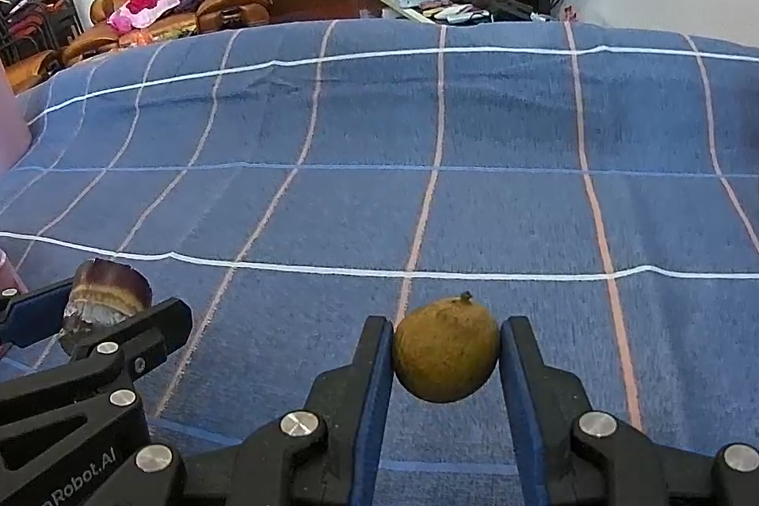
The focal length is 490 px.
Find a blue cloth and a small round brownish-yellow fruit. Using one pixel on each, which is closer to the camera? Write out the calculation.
Blue cloth: pixel (258, 154), depth ~ 31.4 cm
Small round brownish-yellow fruit: pixel (447, 344), depth ~ 10.8 cm
Compare the depths: 10.8 < 31.4
Answer: small round brownish-yellow fruit
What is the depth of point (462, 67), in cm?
31.2
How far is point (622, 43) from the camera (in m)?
0.300
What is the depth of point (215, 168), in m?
0.307
